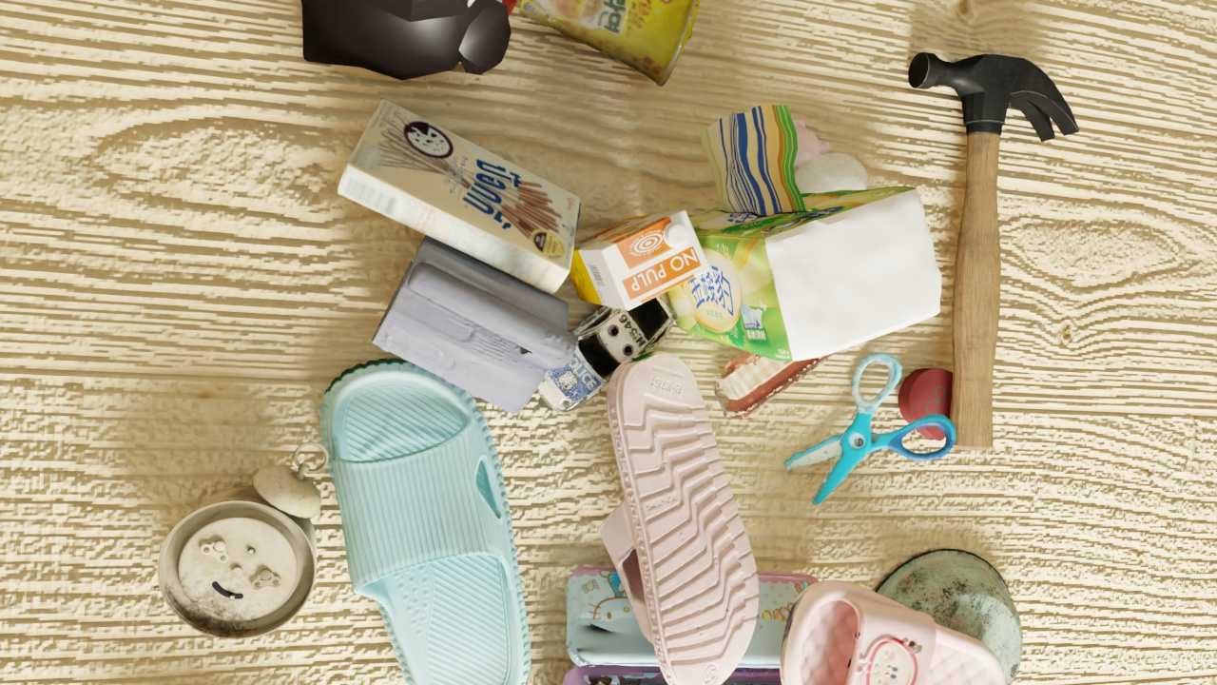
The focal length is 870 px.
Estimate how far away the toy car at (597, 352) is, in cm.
62.0
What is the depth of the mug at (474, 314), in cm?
55.3
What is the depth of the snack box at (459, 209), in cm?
56.7
